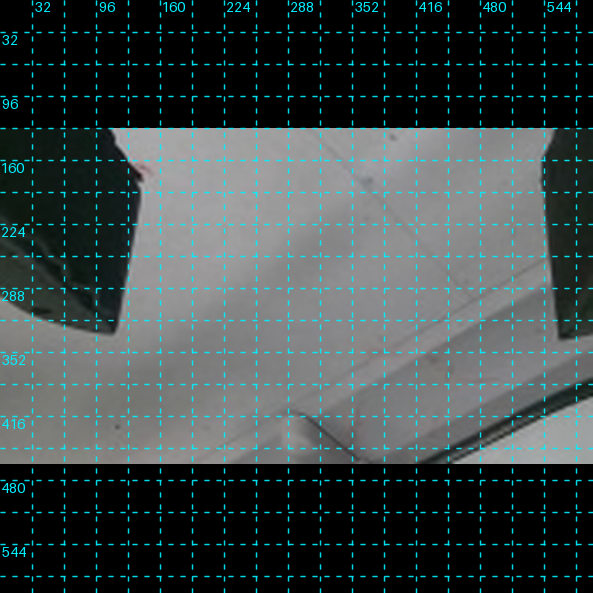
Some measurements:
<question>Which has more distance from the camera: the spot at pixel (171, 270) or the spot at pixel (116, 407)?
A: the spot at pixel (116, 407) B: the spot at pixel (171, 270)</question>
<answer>A: the spot at pixel (116, 407)</answer>
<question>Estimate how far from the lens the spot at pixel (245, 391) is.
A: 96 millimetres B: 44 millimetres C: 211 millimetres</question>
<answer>C: 211 millimetres</answer>
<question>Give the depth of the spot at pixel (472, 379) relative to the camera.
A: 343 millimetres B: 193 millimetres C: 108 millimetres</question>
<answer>B: 193 millimetres</answer>
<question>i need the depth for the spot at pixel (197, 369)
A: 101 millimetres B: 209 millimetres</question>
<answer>B: 209 millimetres</answer>
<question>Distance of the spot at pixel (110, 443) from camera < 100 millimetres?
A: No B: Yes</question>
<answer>A: No</answer>
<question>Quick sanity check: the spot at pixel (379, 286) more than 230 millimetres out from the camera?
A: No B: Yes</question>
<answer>A: No</answer>
